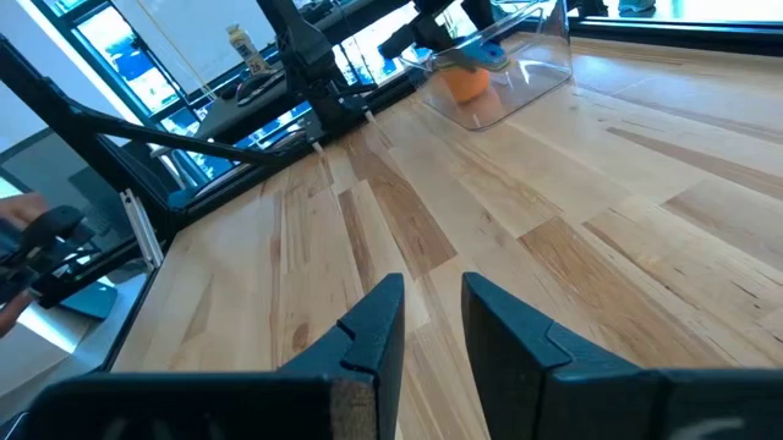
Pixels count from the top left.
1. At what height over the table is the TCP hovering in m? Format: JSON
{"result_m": 0.141}
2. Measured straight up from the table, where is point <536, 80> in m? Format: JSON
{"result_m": 0.017}
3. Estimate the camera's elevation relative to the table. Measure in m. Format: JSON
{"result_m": 0.217}
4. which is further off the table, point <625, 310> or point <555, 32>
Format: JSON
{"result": "point <555, 32>"}
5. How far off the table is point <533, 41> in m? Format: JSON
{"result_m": 0.063}
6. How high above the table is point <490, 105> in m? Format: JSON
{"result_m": 0.019}
